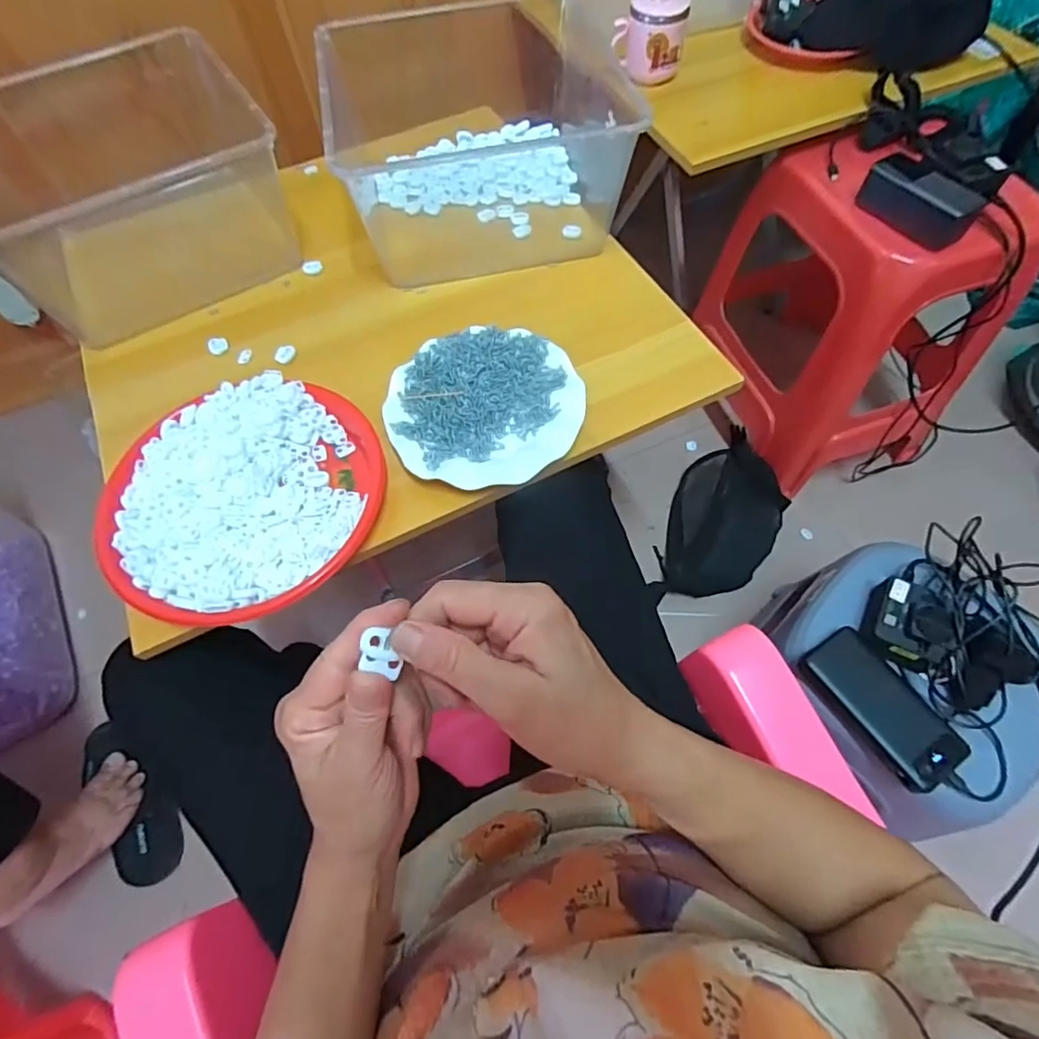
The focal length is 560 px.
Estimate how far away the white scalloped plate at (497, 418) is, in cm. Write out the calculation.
Edges: (381, 408), (587, 408)
Real size ~ 19.5 cm
Size in pixels = 587 - 381 = 206 px
Depth = focal length * real size / size in pixels = 560 * 19.5 / 206 = 53.0 cm
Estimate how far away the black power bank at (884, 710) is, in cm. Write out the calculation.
Edges: (817, 645), (956, 784)
Real size ~ 20.3 cm
Size in pixels = sqrt((956 - 817)**2 + (784 - 645)**2) = 197 px
Depth = focal length * real size / size in pixels = 560 * 20.3 / 197 = 57.7 cm
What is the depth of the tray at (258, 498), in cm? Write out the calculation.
Edges: (99, 498), (384, 498)
Real size ~ 24.9 cm
Size in pixels = 384 - 99 = 285 px
Depth = focal length * real size / size in pixels = 560 * 24.9 / 285 = 48.9 cm
